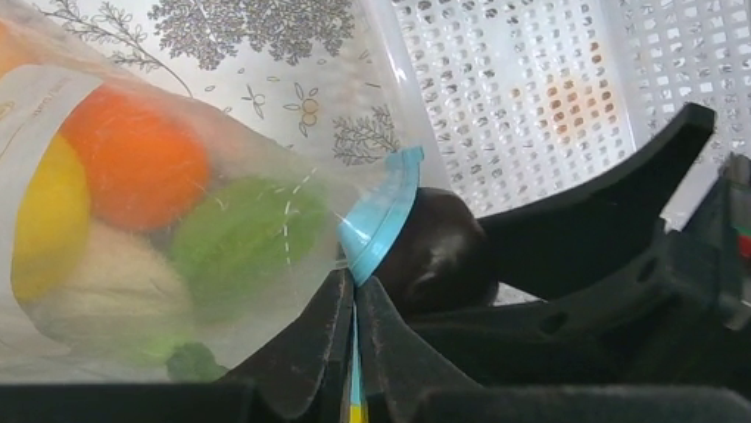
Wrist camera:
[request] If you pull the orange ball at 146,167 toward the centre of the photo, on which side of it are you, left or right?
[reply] Right.
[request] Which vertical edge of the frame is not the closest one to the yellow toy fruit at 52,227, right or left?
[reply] Right.
